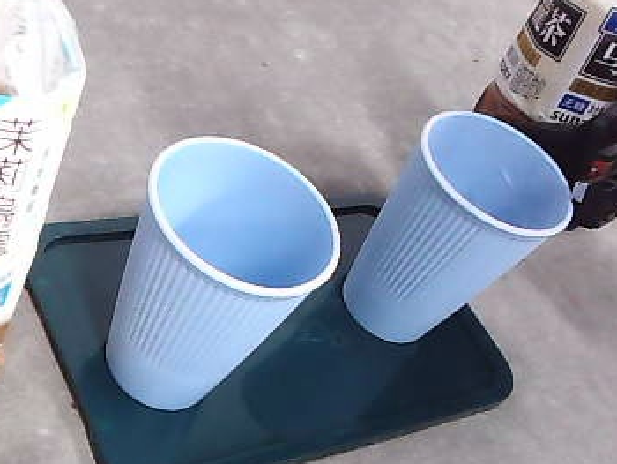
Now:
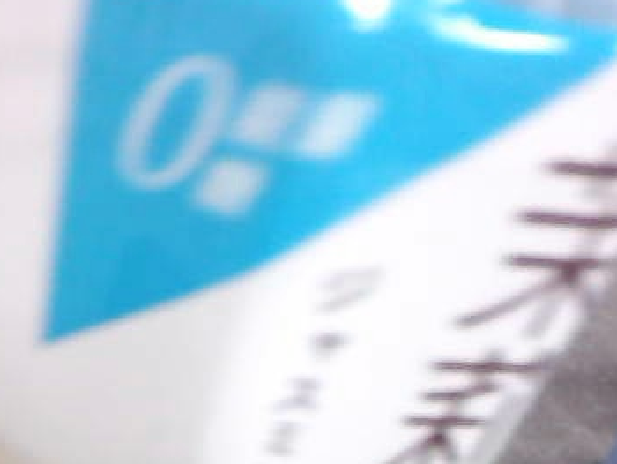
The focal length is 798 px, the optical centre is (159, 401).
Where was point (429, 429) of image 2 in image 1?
out of view
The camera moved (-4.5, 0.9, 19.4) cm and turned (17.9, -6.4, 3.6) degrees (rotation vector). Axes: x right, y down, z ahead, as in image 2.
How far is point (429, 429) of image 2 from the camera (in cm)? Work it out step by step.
Same point in image 1: out of view, so can't triangulate
Estimated depth ≈ 6.8 cm
